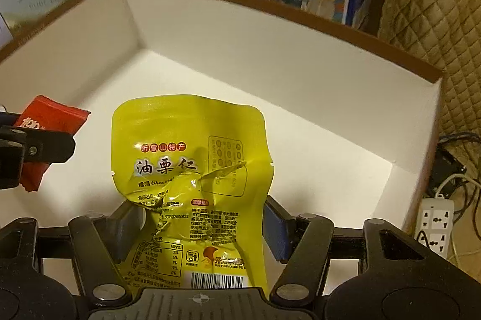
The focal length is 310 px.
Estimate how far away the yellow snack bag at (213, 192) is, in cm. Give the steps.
Physical span: about 6.0 cm
Edge pixels: (122, 194), (267, 192)
Span in the image = sqrt((267 - 122)^2 + (194 - 192)^2) = 145 px
Distance from the camera = focal length * physical span / span in the image = 310 * 6.0 / 145 = 12.8 cm
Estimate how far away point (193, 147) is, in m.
0.123
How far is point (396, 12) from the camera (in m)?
0.376
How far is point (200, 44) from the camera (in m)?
0.318
